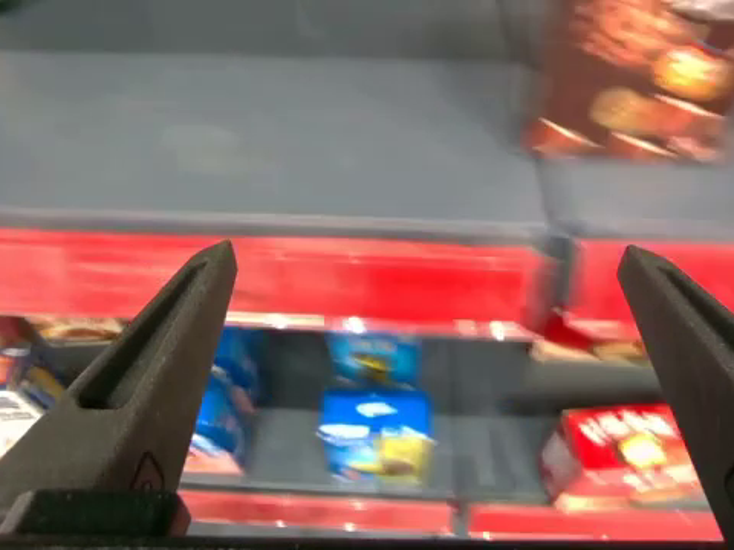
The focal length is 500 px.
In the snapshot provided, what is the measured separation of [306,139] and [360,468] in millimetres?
371

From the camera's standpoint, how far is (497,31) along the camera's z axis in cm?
31.2

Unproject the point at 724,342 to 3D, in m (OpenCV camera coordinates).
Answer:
(0.065, 0.012, 0.088)

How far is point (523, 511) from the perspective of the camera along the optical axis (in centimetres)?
52.8

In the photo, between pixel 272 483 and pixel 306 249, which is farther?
pixel 272 483

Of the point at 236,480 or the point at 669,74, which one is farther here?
the point at 236,480

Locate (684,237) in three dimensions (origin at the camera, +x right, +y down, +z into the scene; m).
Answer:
(0.134, -0.016, 0.203)

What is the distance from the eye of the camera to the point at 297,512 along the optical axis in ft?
1.80

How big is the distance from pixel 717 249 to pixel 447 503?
0.42 m

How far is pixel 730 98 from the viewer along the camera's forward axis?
201mm

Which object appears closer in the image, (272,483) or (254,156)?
(254,156)

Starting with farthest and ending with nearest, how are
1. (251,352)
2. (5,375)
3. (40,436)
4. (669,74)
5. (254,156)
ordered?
(251,352) > (5,375) > (254,156) > (669,74) > (40,436)

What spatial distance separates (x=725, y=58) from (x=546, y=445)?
43.2 cm

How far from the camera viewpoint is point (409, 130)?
0.25m

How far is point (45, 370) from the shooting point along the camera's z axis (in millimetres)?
518

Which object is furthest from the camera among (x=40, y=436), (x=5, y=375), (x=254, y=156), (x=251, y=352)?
(x=251, y=352)

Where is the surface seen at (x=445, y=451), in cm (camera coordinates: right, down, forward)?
(8.9, 20.0, 56.3)

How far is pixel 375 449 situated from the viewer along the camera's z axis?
1.575 feet

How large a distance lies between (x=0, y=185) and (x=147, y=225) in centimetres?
7.8

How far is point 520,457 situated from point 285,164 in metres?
0.46

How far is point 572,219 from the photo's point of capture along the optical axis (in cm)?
20.8

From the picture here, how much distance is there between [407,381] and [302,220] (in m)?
0.38

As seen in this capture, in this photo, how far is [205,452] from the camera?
1.659 feet
